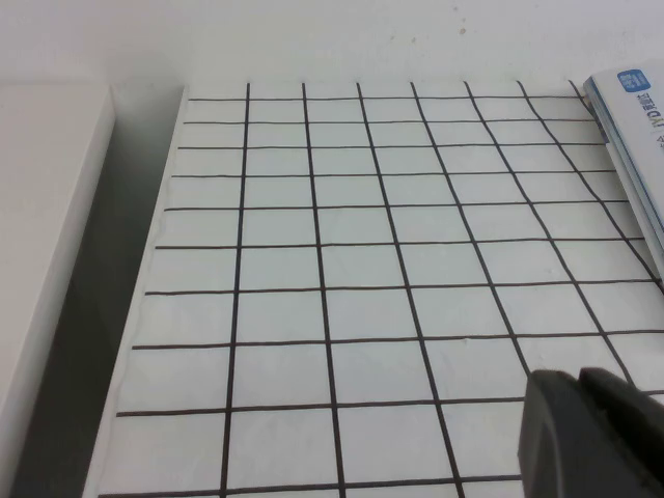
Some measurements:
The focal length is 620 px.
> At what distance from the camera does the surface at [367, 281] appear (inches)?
15.6 in.
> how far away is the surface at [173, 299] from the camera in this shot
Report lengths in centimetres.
38.0 cm.
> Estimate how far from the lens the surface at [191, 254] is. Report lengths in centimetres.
41.3 cm.
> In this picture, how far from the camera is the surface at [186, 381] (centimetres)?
33.3 cm.
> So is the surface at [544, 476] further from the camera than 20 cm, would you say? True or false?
False.
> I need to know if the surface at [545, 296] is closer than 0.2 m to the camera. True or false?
False.
